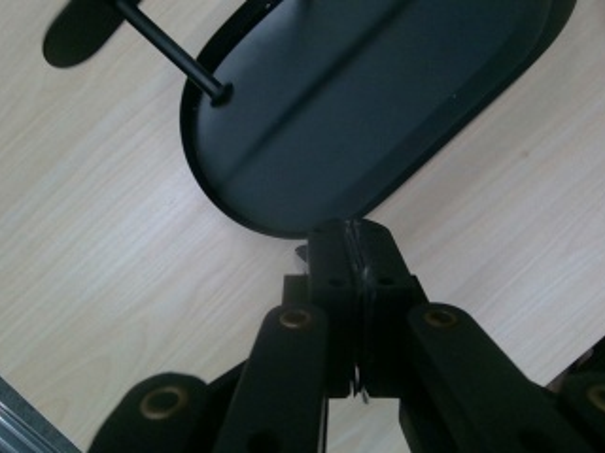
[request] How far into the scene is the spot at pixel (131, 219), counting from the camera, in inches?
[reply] 11.8 in.
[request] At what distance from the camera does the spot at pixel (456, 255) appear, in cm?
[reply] 30.6 cm.
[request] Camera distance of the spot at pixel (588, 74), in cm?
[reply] 29.1 cm.
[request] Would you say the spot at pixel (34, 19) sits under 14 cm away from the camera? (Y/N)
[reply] N.
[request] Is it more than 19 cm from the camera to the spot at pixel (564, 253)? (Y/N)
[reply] Y.
